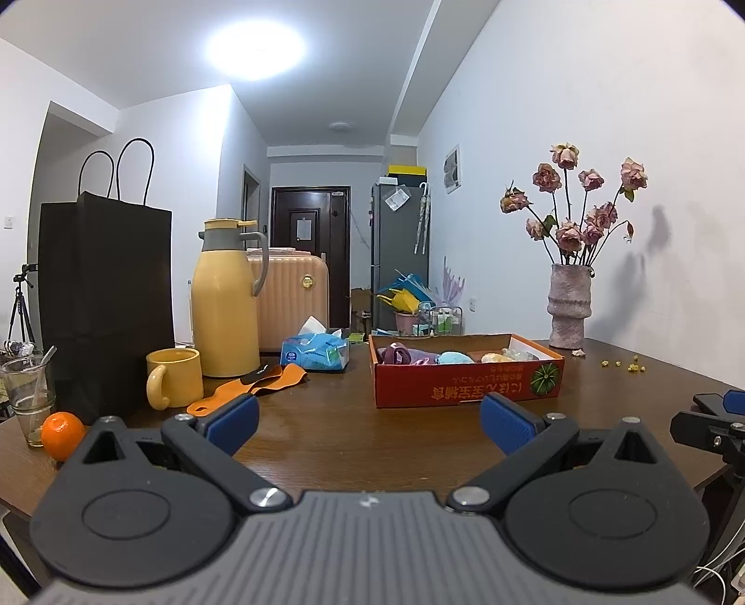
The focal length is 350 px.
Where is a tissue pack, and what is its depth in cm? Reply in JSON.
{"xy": [317, 351], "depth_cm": 69.7}
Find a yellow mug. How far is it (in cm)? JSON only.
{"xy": [174, 384], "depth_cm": 46.5}
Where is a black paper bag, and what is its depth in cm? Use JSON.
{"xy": [104, 298], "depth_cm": 38.0}
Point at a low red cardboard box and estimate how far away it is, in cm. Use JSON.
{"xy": [466, 384], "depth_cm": 51.9}
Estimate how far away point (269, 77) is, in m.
2.557
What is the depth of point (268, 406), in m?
0.516
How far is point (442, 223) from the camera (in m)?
2.941
